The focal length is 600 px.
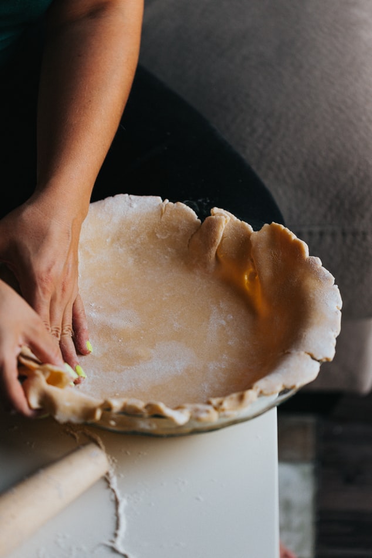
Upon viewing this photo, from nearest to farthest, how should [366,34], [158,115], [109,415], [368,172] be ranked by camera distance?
[109,415] → [158,115] → [368,172] → [366,34]

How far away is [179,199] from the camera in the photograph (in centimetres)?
90

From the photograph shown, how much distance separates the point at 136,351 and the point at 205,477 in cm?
16

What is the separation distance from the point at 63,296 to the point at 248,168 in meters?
0.44

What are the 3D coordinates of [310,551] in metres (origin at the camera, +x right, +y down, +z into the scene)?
(0.28, 0.60, 1.34)

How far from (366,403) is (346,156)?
28.8 inches

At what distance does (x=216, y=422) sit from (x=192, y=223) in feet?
1.03

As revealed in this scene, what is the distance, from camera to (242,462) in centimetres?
65

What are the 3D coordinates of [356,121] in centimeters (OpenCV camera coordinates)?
(37, -35, 132)

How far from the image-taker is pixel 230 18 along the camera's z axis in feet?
5.08

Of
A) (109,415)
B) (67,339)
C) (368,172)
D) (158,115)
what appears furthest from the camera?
(368,172)

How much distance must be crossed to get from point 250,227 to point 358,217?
547 millimetres

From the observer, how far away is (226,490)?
620 millimetres

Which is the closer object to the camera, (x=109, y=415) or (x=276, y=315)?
(x=109, y=415)

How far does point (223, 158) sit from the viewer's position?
3.31 ft

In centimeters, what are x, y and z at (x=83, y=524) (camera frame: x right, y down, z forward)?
(-10, 24, 59)

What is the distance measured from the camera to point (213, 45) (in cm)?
149

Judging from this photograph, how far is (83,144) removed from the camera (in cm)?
85

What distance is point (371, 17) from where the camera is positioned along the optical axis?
1577 mm

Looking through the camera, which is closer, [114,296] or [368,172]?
[114,296]

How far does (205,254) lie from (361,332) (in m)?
0.71

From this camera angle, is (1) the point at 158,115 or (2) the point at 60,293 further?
(1) the point at 158,115

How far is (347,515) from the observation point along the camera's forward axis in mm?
1433
